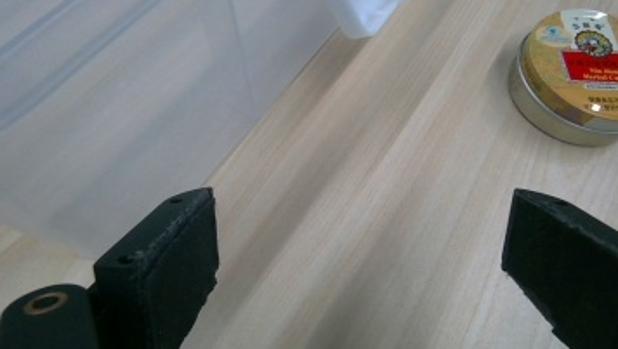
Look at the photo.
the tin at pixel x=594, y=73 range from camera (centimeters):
17.1
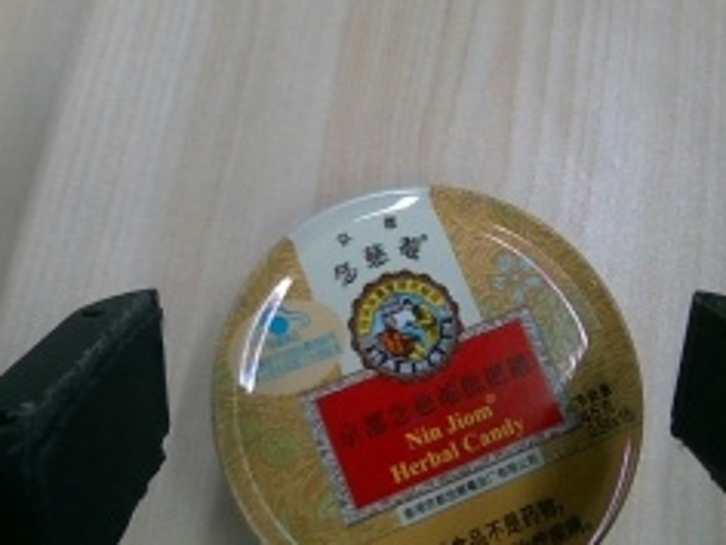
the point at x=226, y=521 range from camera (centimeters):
12.2
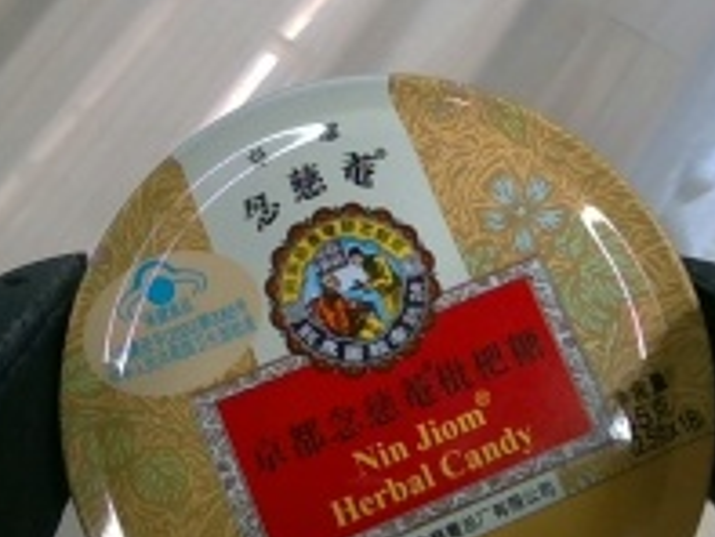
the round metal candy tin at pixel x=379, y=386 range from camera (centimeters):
7.9
